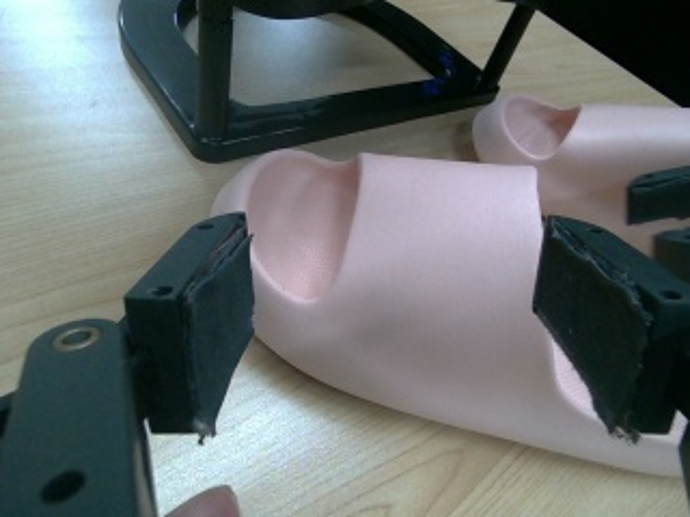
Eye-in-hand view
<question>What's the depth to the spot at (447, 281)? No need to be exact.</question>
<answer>about 17 centimeters</answer>
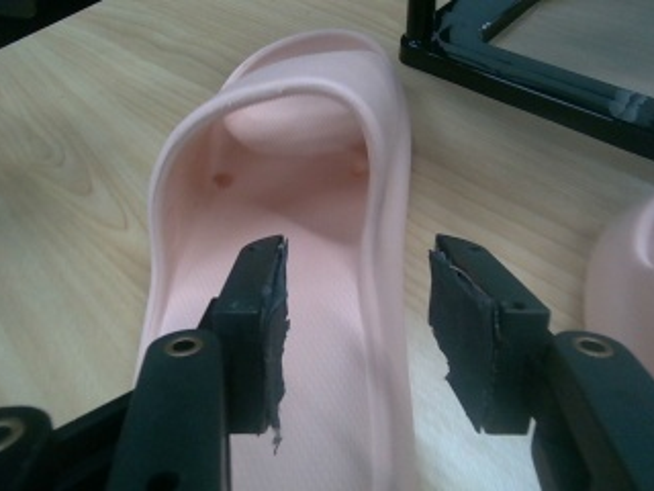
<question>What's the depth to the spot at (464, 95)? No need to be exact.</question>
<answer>about 26 centimeters</answer>
